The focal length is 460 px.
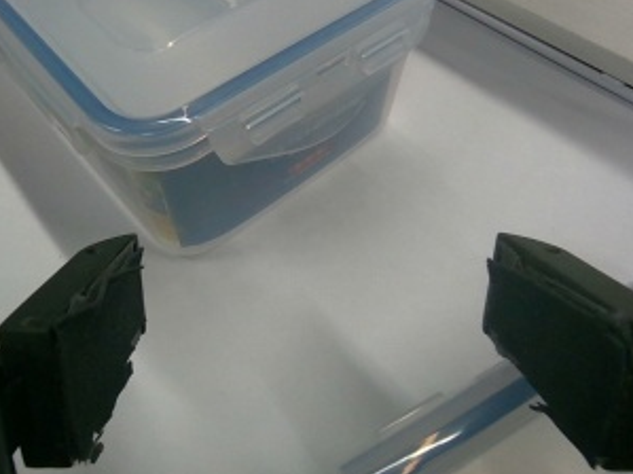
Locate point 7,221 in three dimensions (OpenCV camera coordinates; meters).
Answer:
(-0.118, -0.006, 0.164)

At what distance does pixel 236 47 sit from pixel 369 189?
2.89 inches

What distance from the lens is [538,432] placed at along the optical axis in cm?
13.8

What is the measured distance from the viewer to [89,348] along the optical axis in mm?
68

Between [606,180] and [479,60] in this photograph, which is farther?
[479,60]

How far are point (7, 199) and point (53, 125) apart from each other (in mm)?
41

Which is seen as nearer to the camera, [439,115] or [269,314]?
[269,314]

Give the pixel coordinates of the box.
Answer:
(197, 66)

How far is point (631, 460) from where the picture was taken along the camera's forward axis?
0.070 metres

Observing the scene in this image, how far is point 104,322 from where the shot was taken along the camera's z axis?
0.240 feet

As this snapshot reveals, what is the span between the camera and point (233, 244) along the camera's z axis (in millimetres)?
165

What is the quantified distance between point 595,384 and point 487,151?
5.55 inches

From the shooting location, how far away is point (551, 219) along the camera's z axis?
0.590 ft

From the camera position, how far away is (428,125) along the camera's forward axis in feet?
0.664

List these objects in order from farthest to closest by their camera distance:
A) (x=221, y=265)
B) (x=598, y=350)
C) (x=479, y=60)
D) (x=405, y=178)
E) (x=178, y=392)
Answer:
(x=479, y=60), (x=405, y=178), (x=221, y=265), (x=178, y=392), (x=598, y=350)

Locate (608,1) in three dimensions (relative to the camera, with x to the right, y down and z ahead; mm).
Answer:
(139, -113, 233)

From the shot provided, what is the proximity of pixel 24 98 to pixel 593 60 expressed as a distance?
10.18 inches

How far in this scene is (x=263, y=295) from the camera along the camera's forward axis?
6.10 inches
